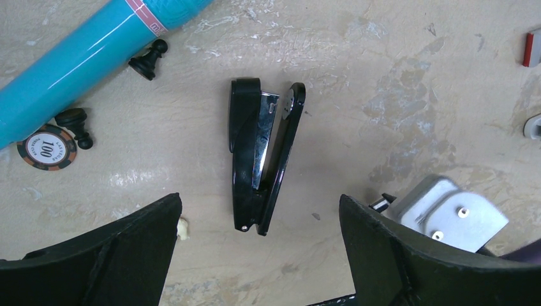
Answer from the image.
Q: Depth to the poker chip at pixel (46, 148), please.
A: I'd estimate 0.223 metres.
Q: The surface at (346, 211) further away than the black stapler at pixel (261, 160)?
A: No
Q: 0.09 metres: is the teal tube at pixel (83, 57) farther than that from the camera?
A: Yes
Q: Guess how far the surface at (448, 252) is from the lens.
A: Approximately 0.073 metres.
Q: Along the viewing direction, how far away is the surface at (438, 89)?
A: The camera is 0.312 metres from the surface at (438, 89).
